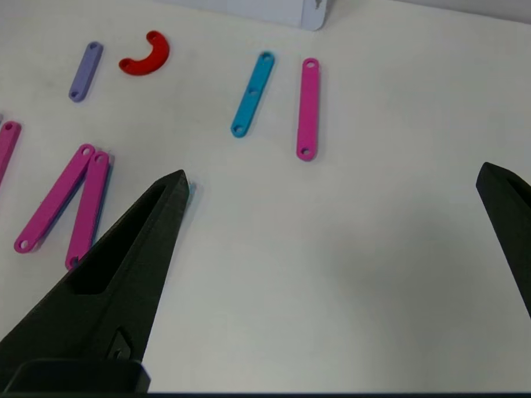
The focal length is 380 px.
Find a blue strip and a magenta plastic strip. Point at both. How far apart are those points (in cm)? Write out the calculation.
Blue strip: pixel (266, 60), depth ≈ 45.3 cm
Magenta plastic strip: pixel (47, 213), depth ≈ 39.1 cm
Offset across the image ≈ 28.7 cm
Depth offset = 45.3 - 39.1 = 6.2 cm
Total distance = √(offset across the image² + depth offset²) = √(28.7² + 6.2²) = 29.4 cm
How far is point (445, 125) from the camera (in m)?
0.415
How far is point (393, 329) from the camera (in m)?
0.338
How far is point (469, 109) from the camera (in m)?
0.421
